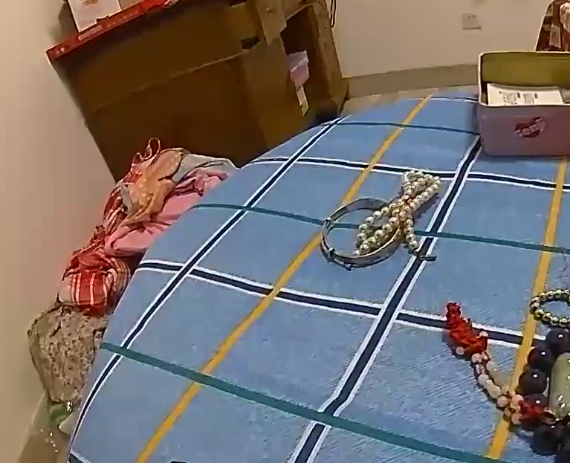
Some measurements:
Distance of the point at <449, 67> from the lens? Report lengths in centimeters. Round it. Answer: approx. 209 centimeters
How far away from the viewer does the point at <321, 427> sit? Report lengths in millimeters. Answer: approx. 195 millimeters
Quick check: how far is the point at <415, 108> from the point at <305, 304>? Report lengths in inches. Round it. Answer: approx. 11 inches
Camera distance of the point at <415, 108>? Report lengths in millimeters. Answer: approx. 463 millimeters
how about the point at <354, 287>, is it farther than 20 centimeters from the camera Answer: yes
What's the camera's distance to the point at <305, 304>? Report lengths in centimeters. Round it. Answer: approx. 27 centimeters
